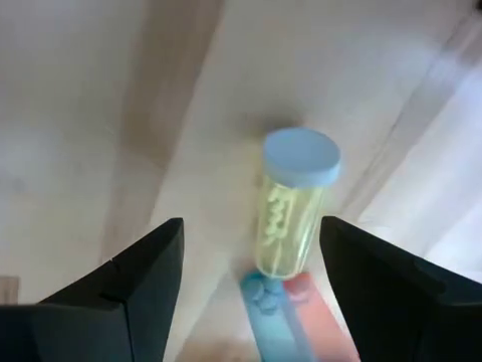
What depth would a depth sensor at the camera report for the yellowish bottle located at column 301, row 152?
A. 4.2 inches B. 9.0 inches
=> A.
How broad is the yellowish bottle located at column 301, row 152?
A. 2.4 inches B. 1.5 inches C. 3.9 inches D. 0.9 inches
=> D.
